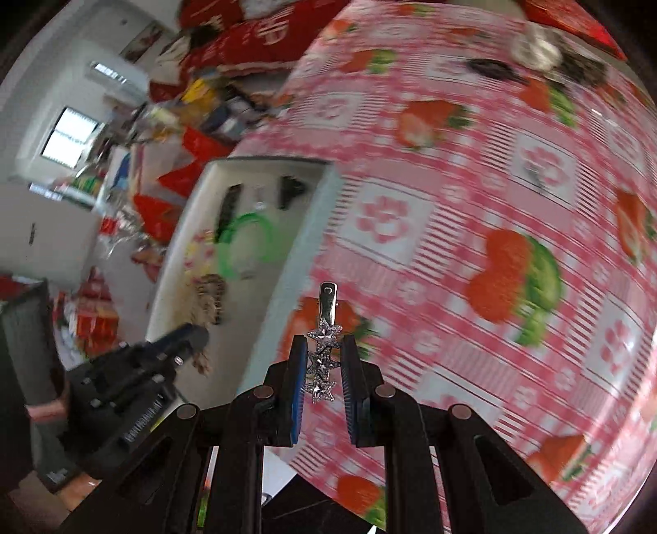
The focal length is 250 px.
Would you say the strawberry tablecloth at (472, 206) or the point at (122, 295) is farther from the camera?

the point at (122, 295)

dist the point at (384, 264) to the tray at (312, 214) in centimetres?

7.3 centimeters

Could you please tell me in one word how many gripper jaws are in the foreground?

Two

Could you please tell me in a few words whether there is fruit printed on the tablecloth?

Yes, there is.

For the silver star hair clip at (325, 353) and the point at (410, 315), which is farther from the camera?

the point at (410, 315)

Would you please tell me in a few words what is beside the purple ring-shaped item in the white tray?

The ring-shaped item is green, not purple.

